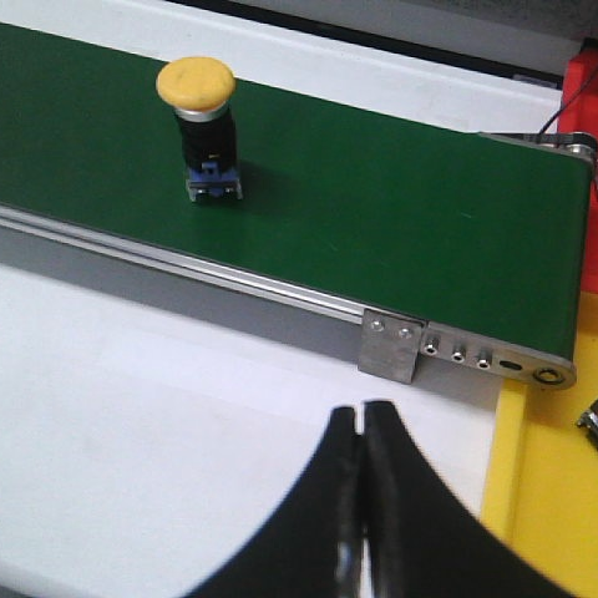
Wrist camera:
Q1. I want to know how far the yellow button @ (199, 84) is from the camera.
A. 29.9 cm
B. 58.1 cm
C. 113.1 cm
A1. A.

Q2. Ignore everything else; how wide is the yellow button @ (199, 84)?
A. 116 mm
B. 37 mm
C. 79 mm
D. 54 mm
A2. B.

